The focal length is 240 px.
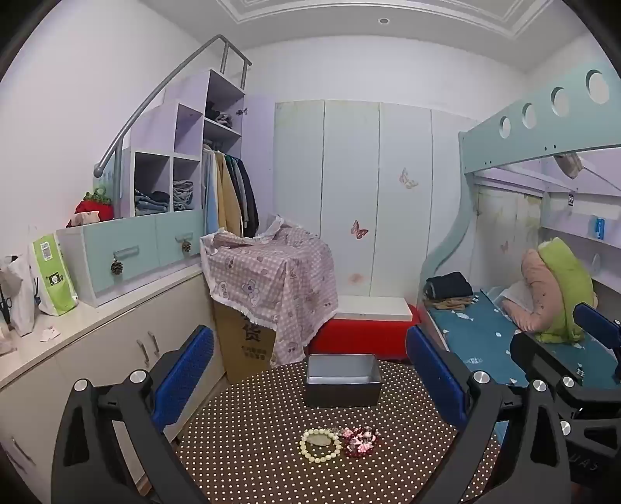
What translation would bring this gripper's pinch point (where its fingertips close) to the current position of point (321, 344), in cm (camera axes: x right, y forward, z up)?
(6.4, 141.3, -53.0)

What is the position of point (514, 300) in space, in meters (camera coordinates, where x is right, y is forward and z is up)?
(1.328, 1.137, -0.265)

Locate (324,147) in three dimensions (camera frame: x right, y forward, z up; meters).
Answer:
(0.090, 1.595, 0.811)

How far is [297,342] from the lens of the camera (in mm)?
1060

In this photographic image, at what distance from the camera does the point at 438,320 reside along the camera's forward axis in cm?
127.2

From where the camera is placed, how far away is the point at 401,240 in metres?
1.653

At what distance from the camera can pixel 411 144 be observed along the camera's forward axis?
4.832 feet

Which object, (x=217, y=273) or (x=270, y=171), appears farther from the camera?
(x=270, y=171)

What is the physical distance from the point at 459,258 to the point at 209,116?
2.033 metres

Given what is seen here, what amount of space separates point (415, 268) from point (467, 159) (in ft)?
2.962

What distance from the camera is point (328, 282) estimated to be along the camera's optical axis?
62.10 inches

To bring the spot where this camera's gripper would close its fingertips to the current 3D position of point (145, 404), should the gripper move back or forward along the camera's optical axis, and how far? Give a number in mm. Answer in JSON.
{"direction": "back", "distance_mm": 77}

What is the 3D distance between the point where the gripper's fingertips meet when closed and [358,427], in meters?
0.356

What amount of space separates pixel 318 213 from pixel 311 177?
27.0 cm

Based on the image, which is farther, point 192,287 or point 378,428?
point 192,287

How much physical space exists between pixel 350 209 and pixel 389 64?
125.7cm

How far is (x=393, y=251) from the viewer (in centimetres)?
167.9

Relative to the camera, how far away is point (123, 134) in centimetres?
64.6

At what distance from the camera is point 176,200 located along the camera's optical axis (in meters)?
1.078

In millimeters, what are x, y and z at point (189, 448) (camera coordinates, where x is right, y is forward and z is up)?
(-206, 271, -317)

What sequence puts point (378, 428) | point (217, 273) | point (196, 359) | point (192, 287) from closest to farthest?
point (196, 359) < point (378, 428) < point (192, 287) < point (217, 273)

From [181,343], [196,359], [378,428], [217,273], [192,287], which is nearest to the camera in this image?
[196,359]

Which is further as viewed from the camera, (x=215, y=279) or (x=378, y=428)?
(x=215, y=279)

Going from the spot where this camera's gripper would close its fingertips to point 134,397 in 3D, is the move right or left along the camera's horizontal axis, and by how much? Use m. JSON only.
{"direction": "left", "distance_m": 0.058}

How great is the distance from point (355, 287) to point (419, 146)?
1166 millimetres

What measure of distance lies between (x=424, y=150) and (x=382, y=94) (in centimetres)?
52.9

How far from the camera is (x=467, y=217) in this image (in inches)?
58.08
